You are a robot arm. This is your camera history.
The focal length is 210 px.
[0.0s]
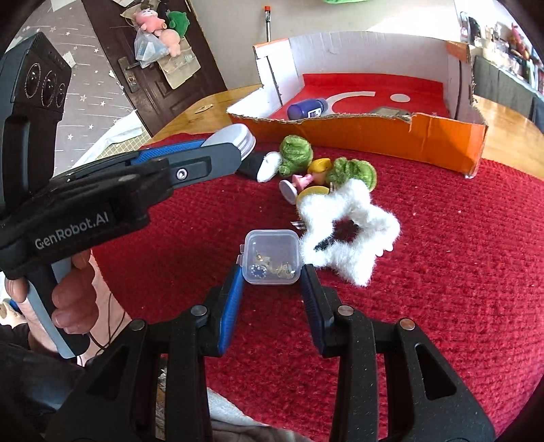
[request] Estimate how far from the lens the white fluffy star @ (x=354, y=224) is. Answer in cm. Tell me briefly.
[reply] Approximately 13.2 cm.
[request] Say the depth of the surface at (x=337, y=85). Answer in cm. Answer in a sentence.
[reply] It's roughly 30.2 cm from the lens.
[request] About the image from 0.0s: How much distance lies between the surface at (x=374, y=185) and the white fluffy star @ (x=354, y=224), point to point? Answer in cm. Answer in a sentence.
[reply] That's roughly 3.6 cm.
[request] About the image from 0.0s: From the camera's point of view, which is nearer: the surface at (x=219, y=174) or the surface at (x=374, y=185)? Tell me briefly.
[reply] The surface at (x=219, y=174), I think.
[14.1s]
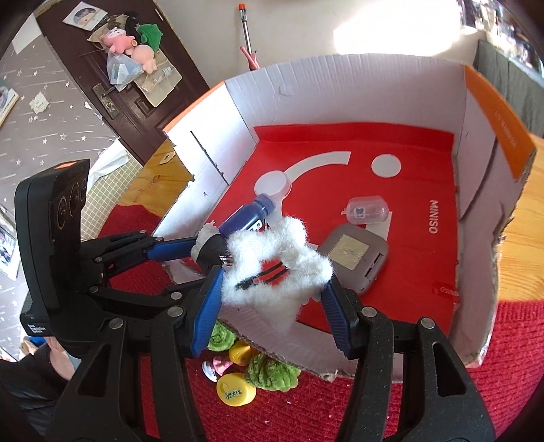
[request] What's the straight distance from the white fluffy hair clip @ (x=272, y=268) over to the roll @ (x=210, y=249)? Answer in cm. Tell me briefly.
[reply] Roughly 6.9 cm.
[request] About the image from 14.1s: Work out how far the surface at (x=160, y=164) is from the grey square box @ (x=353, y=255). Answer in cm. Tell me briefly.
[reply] Best guess: 46.7 cm.
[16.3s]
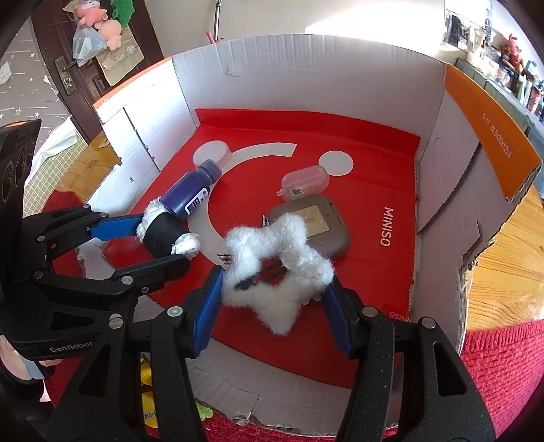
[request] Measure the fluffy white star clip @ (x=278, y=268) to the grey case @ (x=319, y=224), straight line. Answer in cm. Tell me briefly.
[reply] approx 3.6 cm
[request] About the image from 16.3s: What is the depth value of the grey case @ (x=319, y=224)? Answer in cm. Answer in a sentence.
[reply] I'd estimate 12.4 cm.
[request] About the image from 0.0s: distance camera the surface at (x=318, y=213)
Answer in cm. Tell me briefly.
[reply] Close to 12.4 cm.
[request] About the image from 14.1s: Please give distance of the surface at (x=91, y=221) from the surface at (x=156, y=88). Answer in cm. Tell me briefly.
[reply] About 89.8 cm, straight-line.
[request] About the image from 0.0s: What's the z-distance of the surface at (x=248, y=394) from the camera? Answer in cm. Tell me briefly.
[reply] Roughly 8.6 cm.
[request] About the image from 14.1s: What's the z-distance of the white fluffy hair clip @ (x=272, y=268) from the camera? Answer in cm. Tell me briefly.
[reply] Around 11.5 cm.
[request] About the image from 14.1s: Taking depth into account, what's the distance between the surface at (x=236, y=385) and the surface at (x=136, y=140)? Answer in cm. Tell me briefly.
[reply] Just about 136.3 cm.
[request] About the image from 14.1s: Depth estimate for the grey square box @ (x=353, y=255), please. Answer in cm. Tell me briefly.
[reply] Looks like 13.2 cm.
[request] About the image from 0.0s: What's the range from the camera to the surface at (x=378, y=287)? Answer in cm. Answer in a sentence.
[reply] It's roughly 10.5 cm from the lens.
